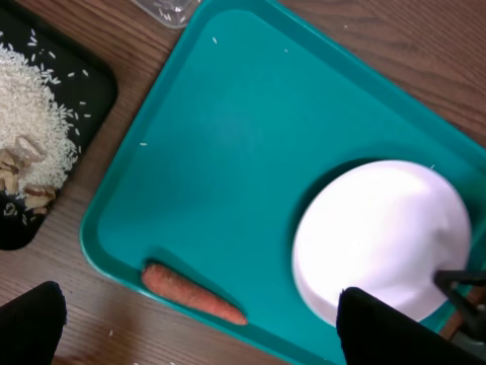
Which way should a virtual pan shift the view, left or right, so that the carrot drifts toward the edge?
Right

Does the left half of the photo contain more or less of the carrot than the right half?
More

